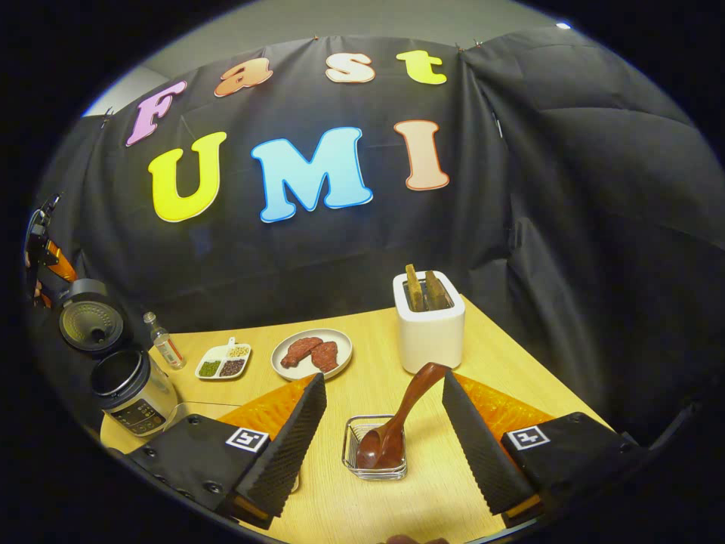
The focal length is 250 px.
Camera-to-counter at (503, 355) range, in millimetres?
416 mm

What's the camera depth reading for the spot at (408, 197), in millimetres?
747 mm

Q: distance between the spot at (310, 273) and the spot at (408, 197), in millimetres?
424 mm

